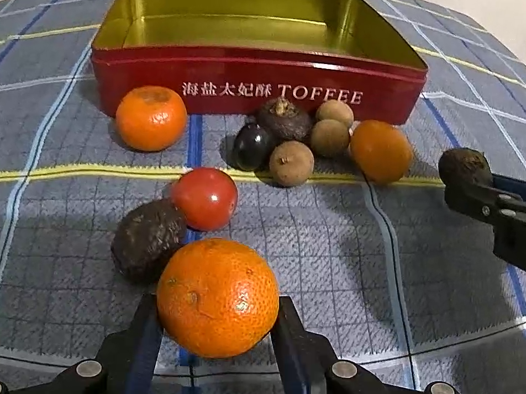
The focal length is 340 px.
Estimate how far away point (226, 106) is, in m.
0.212
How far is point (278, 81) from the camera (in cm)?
19.8
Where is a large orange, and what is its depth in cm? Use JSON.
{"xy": [217, 289], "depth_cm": 9.9}
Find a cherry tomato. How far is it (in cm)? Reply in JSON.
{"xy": [205, 195], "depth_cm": 15.3}
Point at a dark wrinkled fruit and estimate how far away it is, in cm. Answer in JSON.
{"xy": [150, 234], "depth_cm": 13.9}
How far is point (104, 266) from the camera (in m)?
0.154
